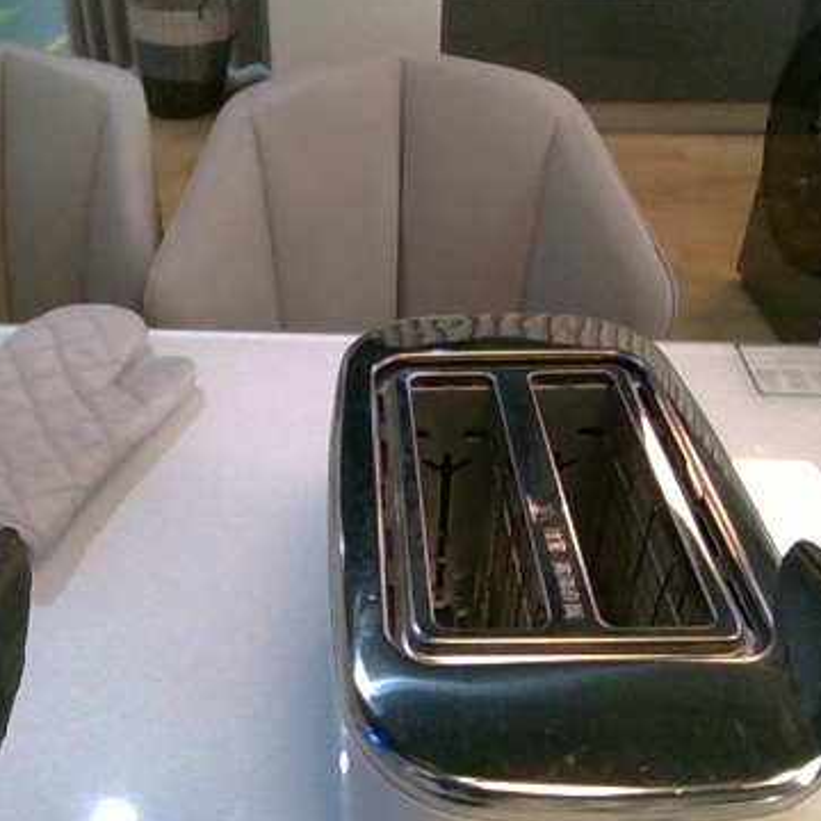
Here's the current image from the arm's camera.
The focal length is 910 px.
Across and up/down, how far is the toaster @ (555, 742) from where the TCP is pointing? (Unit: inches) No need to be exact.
2 in to the right / 6 in down
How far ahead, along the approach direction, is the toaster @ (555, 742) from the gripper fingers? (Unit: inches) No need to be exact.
4 in
